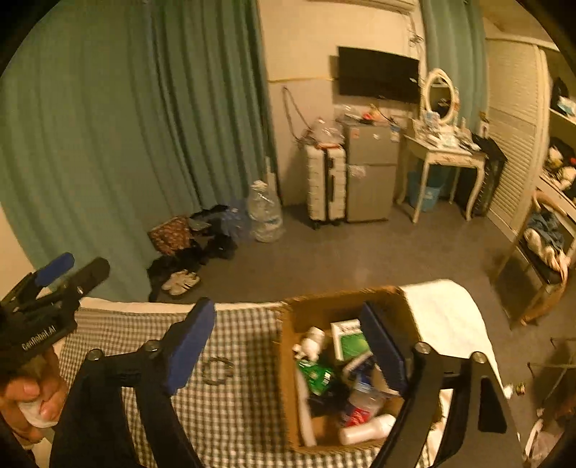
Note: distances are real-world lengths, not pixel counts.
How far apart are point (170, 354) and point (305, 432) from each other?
0.384m

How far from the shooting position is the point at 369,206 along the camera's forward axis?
5.455 ft

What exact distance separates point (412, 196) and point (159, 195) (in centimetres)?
218.1

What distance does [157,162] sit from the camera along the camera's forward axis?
1500 millimetres

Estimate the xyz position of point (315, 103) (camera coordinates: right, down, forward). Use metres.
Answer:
(0.222, -1.101, 1.520)

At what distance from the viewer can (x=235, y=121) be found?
5.344 feet

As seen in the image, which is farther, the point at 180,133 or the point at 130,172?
the point at 180,133

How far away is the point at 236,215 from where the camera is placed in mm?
1651

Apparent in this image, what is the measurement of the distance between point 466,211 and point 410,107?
43.98 inches

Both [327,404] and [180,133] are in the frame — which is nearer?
[327,404]

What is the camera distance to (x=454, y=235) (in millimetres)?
1514

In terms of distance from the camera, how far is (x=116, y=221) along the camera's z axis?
103.5 cm

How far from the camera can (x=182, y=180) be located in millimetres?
1854

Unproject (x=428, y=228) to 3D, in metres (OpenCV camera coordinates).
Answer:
(1.213, -0.112, 1.632)

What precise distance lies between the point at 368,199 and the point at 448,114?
1188 millimetres

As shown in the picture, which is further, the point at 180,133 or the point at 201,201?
the point at 201,201

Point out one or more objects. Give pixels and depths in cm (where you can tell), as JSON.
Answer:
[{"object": "white bottle", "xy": [367, 428]}, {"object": "box", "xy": [288, 360]}, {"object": "green packet", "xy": [351, 342], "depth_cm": 36.9}, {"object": "white figurine", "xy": [310, 342], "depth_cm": 41.9}]

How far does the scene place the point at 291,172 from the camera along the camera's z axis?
189.4 cm
